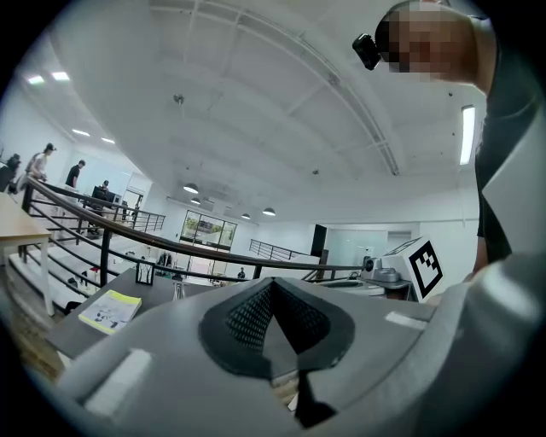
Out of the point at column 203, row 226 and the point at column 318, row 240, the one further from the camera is the point at column 203, row 226.
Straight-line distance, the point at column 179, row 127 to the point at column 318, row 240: 6.2m.
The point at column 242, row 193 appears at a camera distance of 6.2m.
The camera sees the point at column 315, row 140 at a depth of 2.7m.
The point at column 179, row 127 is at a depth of 2.6m.
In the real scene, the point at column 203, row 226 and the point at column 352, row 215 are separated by 6.8m, point to point.
